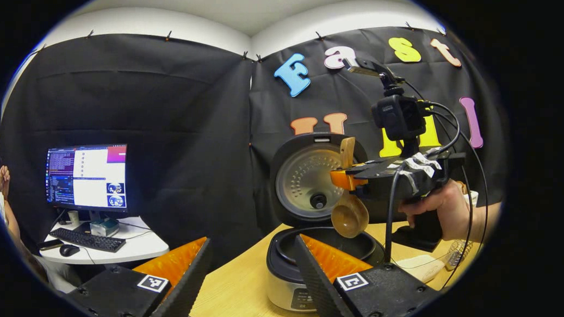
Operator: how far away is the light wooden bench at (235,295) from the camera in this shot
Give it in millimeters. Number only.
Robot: 273
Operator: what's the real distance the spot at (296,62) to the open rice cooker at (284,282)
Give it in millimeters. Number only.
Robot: 1237
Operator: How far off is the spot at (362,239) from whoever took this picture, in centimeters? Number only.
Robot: 30.4
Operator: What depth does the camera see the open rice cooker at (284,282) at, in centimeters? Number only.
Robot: 20.2
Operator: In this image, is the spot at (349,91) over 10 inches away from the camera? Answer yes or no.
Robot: Yes.
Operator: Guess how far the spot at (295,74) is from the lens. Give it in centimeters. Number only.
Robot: 100.1
